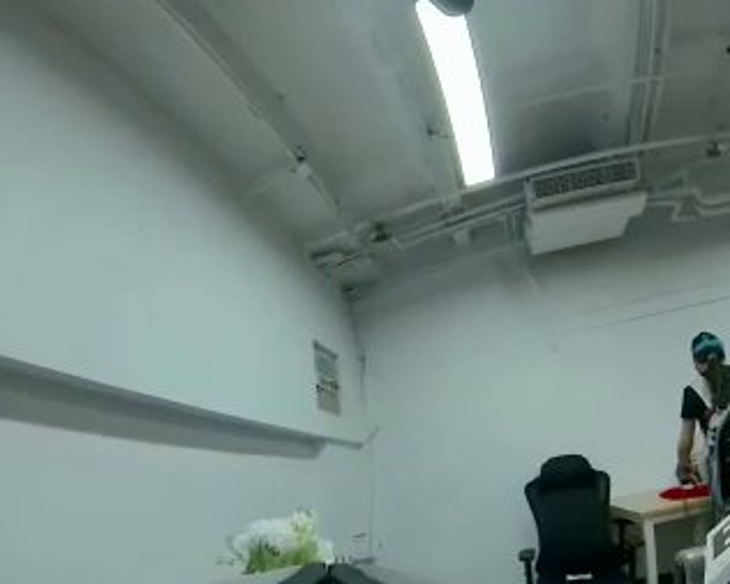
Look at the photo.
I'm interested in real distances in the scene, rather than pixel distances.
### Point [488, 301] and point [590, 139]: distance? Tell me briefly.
The Euclidean distance from point [488, 301] to point [590, 139] measures 1614 mm.

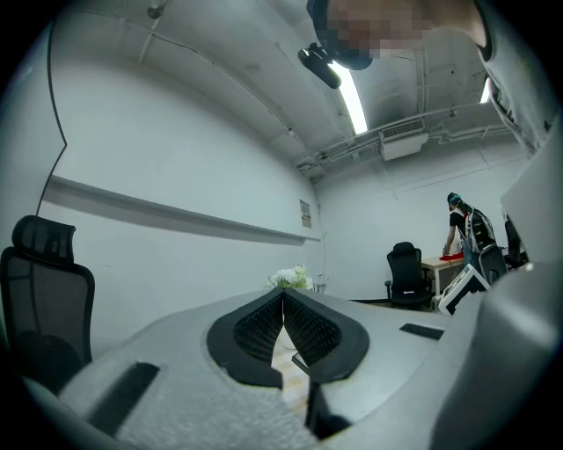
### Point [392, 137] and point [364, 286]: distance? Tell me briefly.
The Euclidean distance from point [392, 137] to point [364, 286] measures 2861 mm.

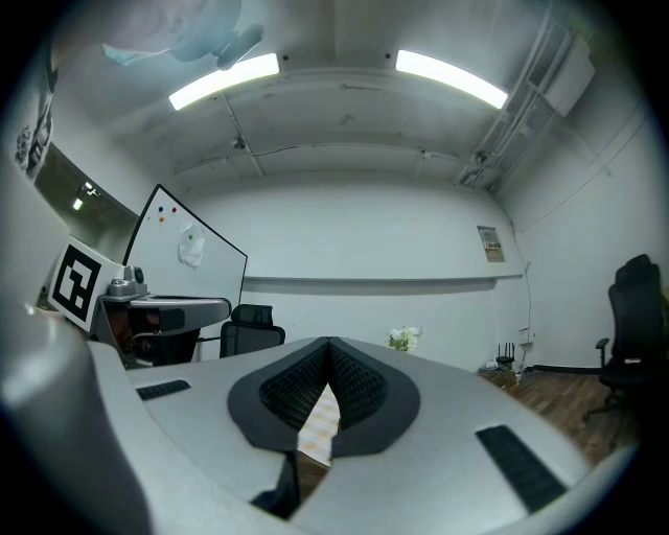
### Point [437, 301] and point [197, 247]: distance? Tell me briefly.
The Euclidean distance from point [437, 301] to point [197, 247] measures 2357 mm.

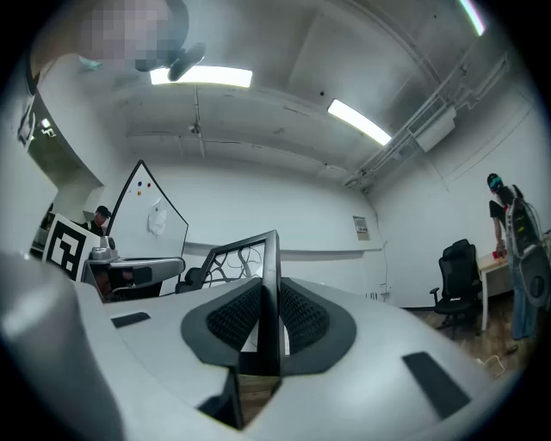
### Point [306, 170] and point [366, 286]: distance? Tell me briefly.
The Euclidean distance from point [306, 170] to point [366, 286] measures 2680 mm.

